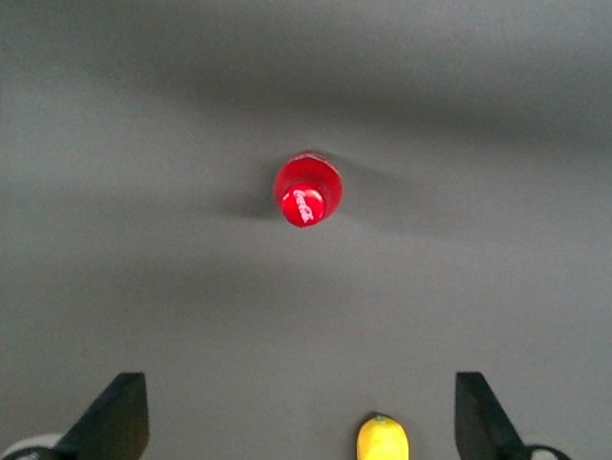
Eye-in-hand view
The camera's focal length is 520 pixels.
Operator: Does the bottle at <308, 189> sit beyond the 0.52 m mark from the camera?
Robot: no
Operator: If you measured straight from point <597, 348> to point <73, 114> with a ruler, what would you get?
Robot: It's about 0.561 m.
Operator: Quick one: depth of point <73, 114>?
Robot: 0.491 m or so.
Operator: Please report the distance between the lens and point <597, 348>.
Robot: I'd estimate 0.521 m.
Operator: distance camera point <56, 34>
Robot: Close to 0.477 m.
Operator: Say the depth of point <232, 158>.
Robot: It's roughly 0.494 m from the lens.
